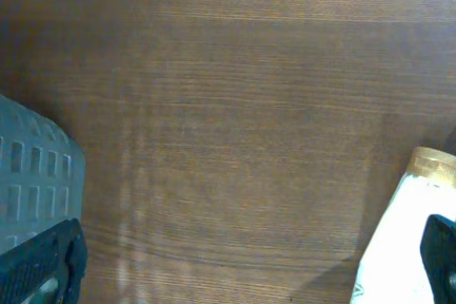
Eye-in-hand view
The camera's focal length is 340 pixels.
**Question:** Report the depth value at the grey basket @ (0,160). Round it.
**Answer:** 24 centimeters

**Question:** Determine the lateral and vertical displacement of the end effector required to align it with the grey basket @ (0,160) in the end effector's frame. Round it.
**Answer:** 18 centimeters to the left, 6 centimeters down

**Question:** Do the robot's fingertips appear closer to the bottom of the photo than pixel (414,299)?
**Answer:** no

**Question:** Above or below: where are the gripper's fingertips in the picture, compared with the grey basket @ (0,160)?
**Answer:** below

